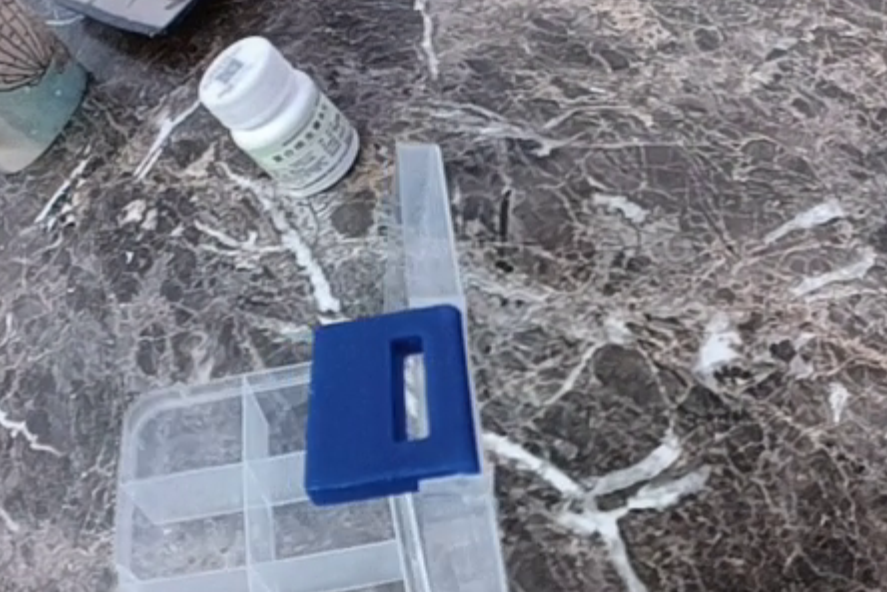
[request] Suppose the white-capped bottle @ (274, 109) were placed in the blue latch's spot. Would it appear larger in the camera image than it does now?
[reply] Yes
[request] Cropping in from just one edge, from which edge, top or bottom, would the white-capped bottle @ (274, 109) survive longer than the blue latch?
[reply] Bottom
